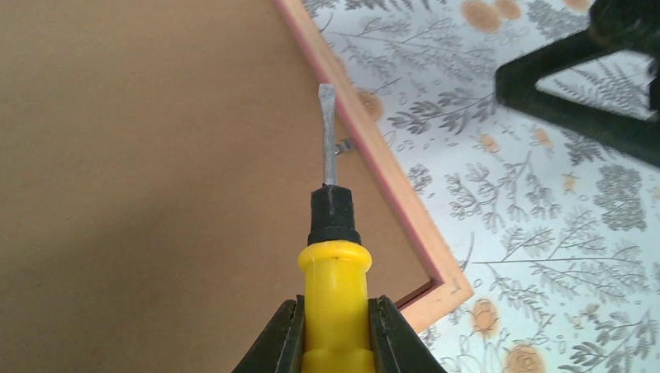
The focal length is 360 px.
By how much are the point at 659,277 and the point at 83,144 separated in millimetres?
414

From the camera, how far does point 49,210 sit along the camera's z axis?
0.581ft

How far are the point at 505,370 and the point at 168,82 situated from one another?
27.3cm

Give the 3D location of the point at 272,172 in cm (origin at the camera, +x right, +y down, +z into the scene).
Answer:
(-3.5, -0.8, 21.4)

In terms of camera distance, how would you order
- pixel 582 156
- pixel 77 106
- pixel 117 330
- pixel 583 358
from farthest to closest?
pixel 582 156 → pixel 583 358 → pixel 77 106 → pixel 117 330

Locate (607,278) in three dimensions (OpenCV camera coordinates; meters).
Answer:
(0.208, 0.069, 0.265)

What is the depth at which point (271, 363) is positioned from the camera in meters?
0.06

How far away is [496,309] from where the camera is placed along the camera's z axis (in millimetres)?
232

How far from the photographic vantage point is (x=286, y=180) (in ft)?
0.70

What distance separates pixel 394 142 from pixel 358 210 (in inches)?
2.69

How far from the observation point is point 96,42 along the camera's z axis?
216 mm

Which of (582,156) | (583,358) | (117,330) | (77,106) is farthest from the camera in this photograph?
(582,156)

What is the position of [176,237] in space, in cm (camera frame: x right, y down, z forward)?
(-8.1, 2.7, 18.7)

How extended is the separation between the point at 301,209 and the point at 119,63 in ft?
0.46

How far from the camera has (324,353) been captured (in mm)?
62

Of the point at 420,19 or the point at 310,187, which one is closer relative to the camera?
the point at 310,187

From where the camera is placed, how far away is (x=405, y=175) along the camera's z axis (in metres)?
0.25

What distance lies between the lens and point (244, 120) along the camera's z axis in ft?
0.73

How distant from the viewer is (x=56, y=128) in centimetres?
19.3

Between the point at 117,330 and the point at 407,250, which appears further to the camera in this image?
the point at 407,250

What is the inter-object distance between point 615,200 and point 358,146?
0.23 metres

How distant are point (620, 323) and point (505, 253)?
10.0 cm

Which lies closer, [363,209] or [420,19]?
[363,209]
